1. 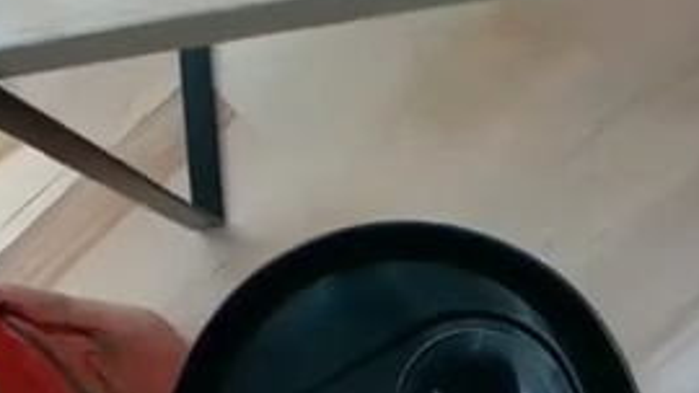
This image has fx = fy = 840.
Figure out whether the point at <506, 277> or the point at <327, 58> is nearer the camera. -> the point at <506, 277>
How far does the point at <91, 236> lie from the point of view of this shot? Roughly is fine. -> 284 millimetres
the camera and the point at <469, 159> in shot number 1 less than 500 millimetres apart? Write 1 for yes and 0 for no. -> 1
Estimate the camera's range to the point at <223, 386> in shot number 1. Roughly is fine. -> 93 millimetres
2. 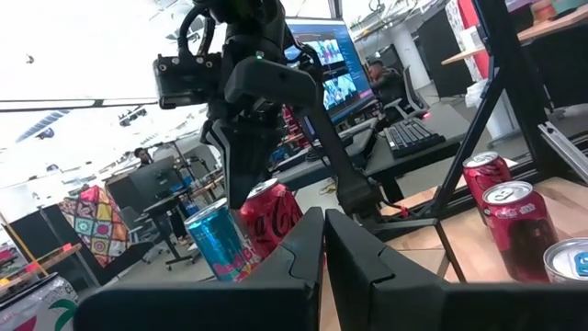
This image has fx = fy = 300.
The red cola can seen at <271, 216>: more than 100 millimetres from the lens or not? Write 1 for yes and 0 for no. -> 1
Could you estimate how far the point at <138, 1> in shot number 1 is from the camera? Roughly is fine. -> 131 millimetres
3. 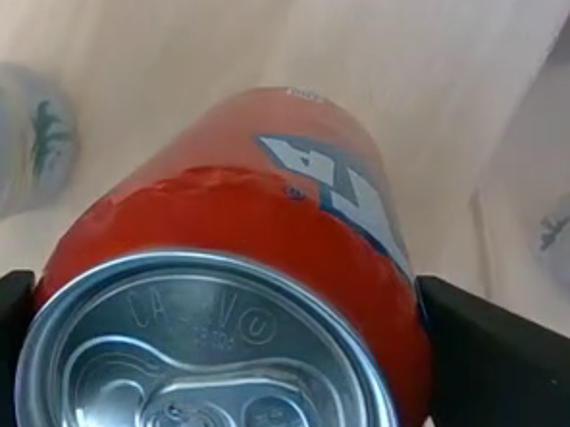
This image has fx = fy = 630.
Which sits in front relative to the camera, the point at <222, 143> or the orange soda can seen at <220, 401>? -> the orange soda can seen at <220, 401>
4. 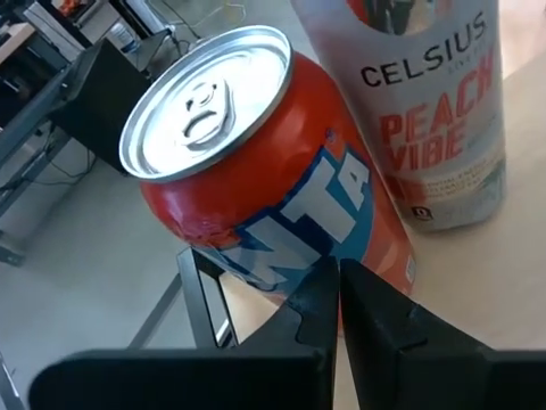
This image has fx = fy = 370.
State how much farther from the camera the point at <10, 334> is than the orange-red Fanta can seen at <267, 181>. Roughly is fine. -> 2050 millimetres
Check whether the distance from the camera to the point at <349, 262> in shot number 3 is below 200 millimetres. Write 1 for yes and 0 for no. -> 1
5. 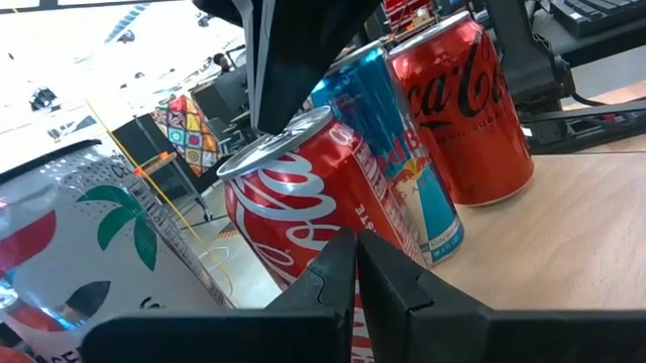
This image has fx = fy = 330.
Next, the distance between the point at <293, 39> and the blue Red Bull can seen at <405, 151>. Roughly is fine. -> 85 millimetres
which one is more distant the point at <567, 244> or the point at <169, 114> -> the point at <169, 114>
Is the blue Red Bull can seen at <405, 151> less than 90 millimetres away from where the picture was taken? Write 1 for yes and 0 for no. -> 0
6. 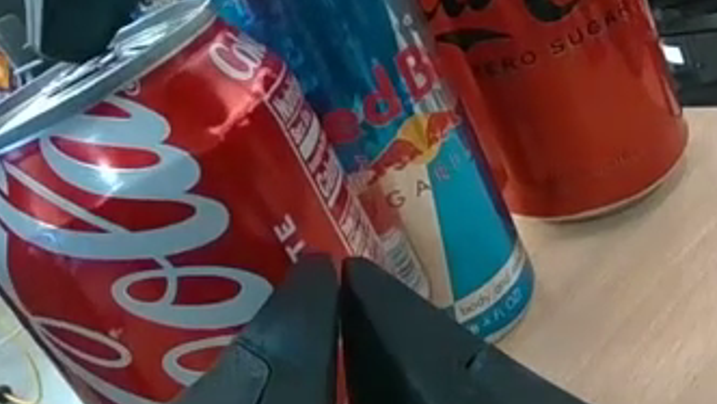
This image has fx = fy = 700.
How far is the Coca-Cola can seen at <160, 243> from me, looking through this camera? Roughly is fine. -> 101 millimetres
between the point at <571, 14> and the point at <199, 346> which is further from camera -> the point at <571, 14>
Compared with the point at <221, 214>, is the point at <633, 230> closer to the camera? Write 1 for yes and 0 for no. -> 0
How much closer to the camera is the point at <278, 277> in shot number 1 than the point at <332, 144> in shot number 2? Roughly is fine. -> 499 millimetres
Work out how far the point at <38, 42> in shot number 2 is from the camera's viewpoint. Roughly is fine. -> 3097 millimetres
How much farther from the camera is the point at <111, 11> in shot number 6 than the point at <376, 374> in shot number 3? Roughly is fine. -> 38 millimetres
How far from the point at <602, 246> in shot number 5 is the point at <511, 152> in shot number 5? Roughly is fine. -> 75 millimetres
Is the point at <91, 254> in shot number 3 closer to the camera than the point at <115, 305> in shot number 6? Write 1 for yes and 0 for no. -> 1
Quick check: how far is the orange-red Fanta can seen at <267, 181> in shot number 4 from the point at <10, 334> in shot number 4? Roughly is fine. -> 2605 millimetres
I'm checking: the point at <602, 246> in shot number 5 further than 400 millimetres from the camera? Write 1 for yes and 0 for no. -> 0
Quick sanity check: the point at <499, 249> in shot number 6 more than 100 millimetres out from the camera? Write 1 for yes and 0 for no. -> 1
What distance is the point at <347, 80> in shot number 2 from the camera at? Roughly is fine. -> 1300 millimetres
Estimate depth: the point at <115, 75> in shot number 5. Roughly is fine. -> 4308 millimetres
